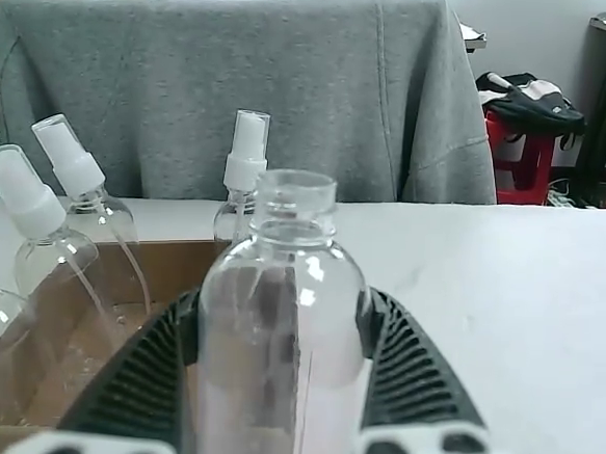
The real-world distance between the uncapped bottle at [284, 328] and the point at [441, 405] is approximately 42 mm.
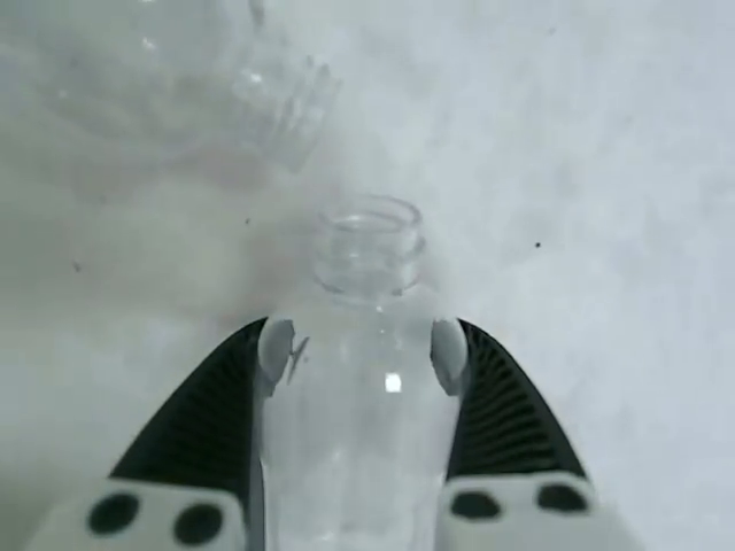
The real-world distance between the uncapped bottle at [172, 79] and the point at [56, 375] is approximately 81 mm.
